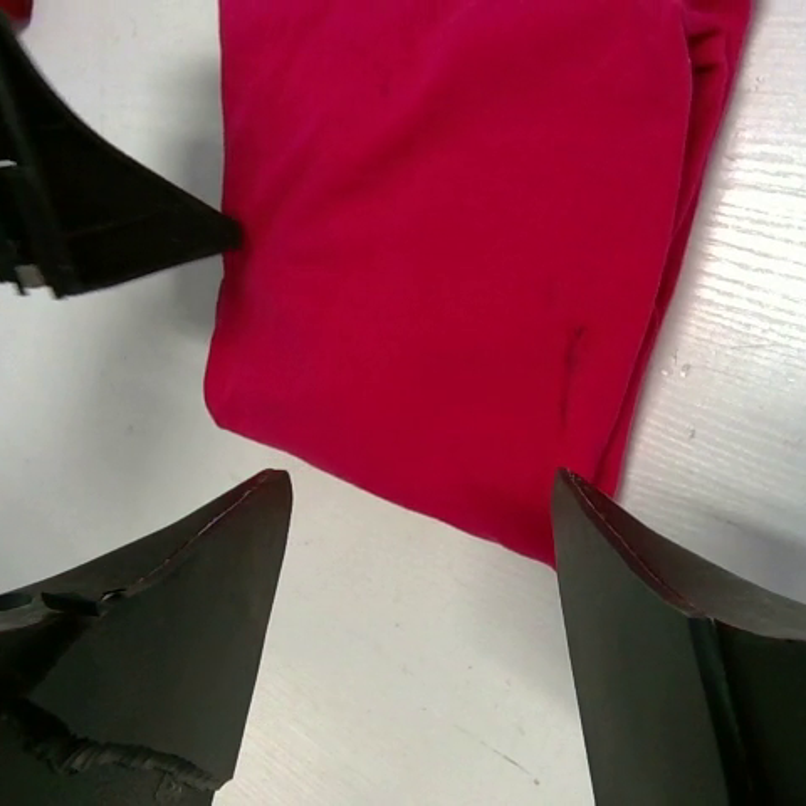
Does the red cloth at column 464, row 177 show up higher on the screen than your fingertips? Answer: Yes.
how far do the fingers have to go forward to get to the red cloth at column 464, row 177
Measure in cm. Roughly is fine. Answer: I'd say 15 cm.
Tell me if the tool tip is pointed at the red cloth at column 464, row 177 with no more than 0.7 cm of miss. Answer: No.
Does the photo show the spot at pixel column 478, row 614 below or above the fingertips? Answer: In the photo, the spot at pixel column 478, row 614 is below the fingertips.
